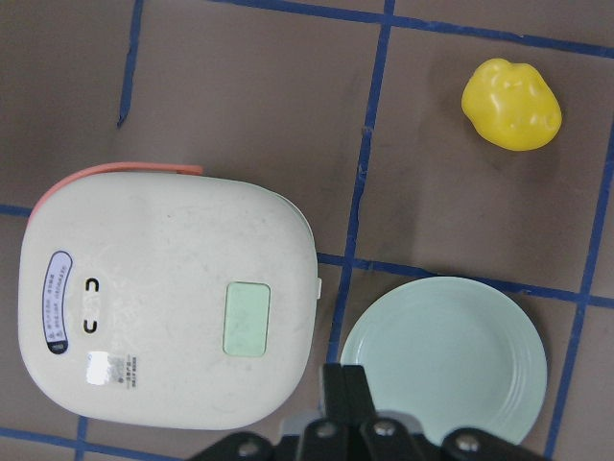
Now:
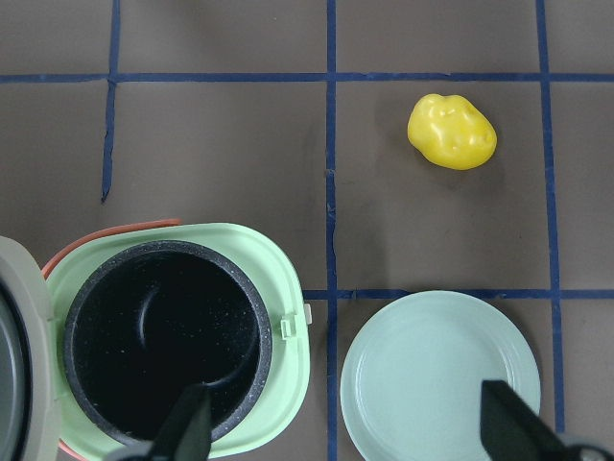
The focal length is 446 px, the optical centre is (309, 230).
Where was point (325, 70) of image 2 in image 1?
[381, 11]
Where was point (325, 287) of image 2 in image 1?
[342, 253]
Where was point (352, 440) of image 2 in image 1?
hidden
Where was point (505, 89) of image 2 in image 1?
[582, 64]
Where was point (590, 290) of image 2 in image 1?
out of view
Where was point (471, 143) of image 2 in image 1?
[532, 123]
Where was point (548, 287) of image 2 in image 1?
[577, 290]
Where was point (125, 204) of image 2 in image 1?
[142, 132]
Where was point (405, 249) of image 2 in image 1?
[433, 226]
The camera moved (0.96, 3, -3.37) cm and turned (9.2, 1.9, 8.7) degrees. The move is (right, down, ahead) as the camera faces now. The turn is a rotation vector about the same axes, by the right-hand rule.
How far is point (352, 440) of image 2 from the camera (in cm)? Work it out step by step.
In image 1: hidden, so can't triangulate
Depth ~ 44.3 cm
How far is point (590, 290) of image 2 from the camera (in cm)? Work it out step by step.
In image 1: out of view, so can't triangulate
Depth ~ 47.0 cm
